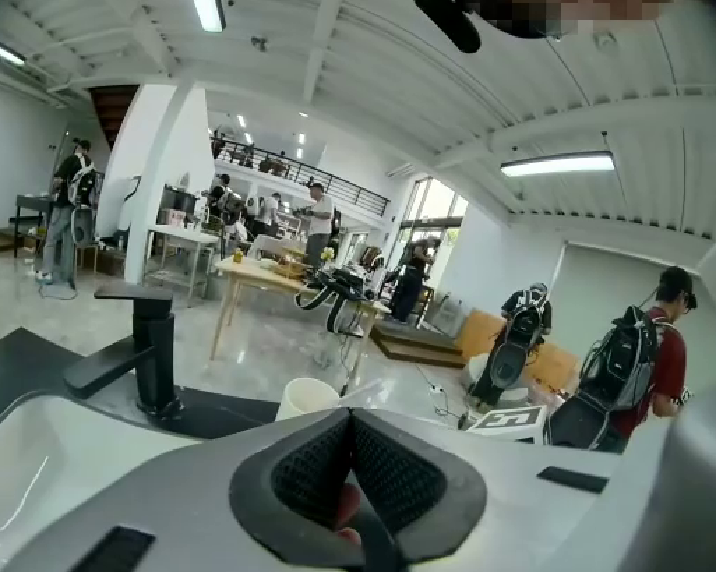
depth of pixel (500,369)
about 188.9 cm
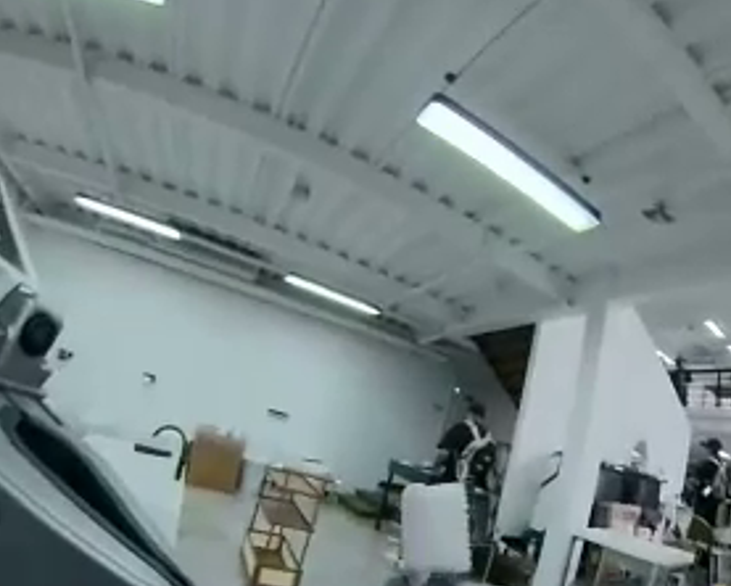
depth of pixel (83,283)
about 488.7 cm
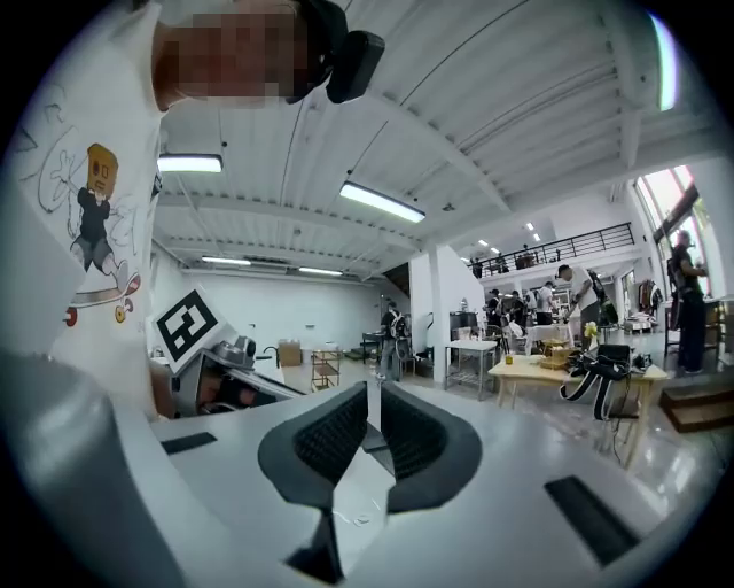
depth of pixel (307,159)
about 158.0 cm
